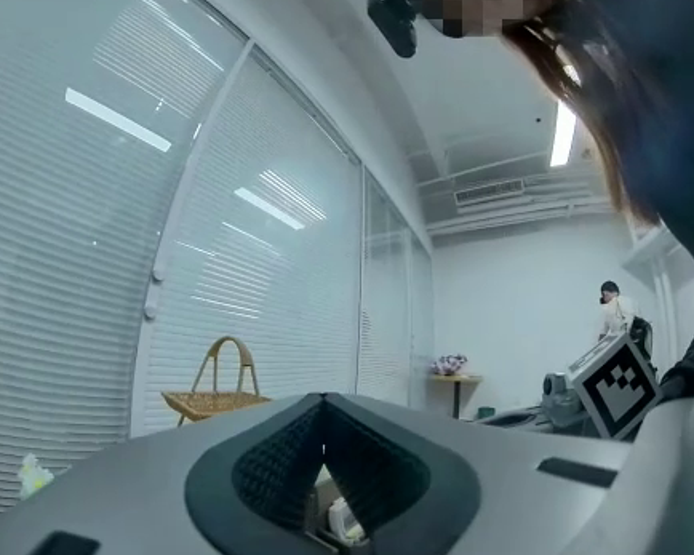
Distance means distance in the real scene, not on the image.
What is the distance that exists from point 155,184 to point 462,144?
336.7cm

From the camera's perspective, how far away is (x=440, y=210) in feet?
11.384

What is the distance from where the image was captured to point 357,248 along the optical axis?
4.766 feet

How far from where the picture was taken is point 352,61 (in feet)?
6.134

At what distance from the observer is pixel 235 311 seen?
2.326 ft

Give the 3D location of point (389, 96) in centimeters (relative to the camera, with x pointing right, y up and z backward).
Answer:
(48.9, 194.0, -225.2)

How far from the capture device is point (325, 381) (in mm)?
1060

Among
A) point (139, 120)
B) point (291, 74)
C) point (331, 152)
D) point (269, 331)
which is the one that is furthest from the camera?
point (331, 152)

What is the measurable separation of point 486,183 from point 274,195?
10.824 feet

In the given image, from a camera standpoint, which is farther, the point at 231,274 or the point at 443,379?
the point at 443,379

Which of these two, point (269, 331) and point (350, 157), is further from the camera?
point (350, 157)

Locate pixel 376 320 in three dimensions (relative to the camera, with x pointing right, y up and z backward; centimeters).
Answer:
(19.5, -28.2, -156.2)

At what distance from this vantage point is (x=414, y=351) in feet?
7.337

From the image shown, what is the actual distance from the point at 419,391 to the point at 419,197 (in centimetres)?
247.9

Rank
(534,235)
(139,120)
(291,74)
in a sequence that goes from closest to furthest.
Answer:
1. (139,120)
2. (291,74)
3. (534,235)

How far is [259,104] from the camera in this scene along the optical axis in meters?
0.868

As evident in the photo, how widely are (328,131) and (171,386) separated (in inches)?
58.59

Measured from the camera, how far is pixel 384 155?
213.5 cm

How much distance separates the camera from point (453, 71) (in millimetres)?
1938

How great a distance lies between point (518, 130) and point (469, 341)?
9.109 feet

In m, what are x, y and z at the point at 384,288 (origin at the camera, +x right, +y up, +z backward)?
(0.272, -0.080, -1.739)

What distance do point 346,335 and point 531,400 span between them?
2881 millimetres

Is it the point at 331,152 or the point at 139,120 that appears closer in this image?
the point at 139,120
